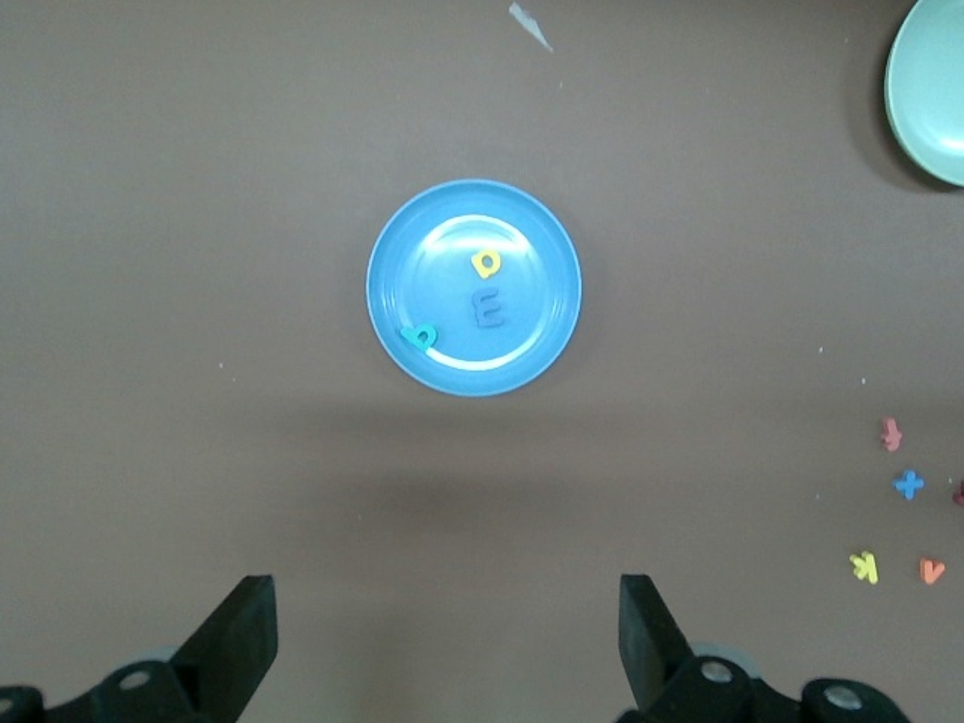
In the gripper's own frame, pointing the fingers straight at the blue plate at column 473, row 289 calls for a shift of 3mm left and 102mm up.
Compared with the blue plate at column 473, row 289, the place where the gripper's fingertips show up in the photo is lower.
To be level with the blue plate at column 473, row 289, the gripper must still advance 400mm.
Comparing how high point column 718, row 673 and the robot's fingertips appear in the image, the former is lower.
